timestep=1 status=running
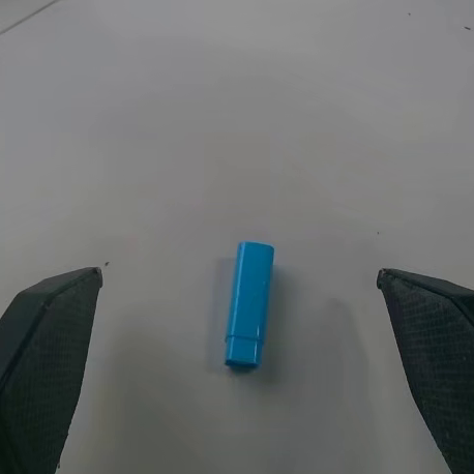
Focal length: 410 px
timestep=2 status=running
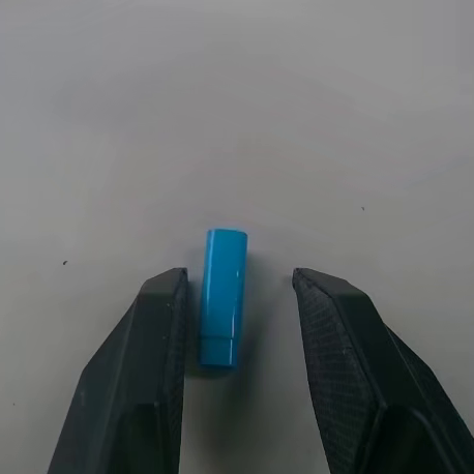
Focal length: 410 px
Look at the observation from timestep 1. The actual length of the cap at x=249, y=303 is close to 34 millimeters.
